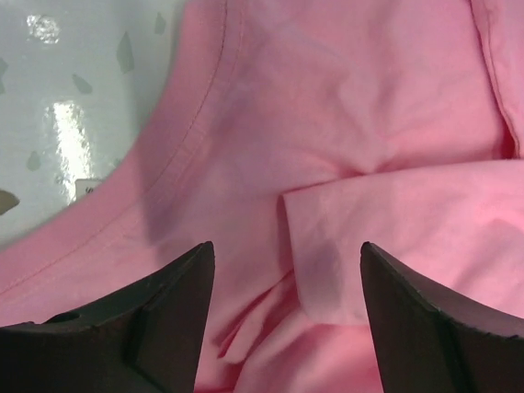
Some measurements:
Along the gripper's pointing direction, would the pink cloth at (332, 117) lie beyond a 4.3 cm advance? Answer yes or no. -> yes
Which way to the pink cloth from the tool tip, left or right? -> right
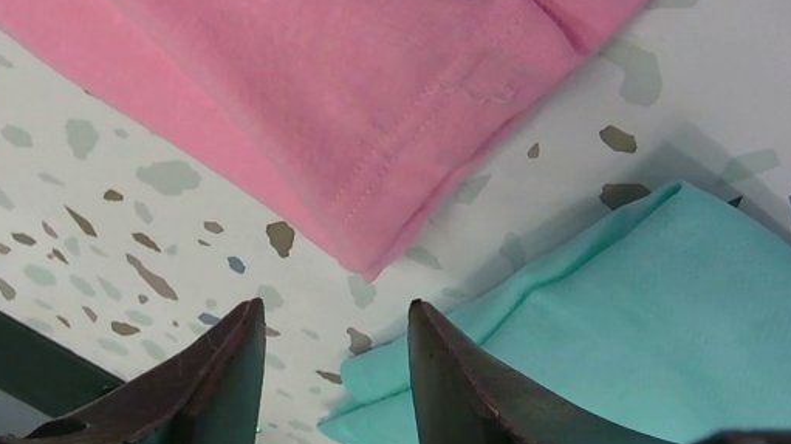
Along the gripper's pointing direction, would the pink cloth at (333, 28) lie beyond a 8.7 cm advance? Answer yes or no. -> no
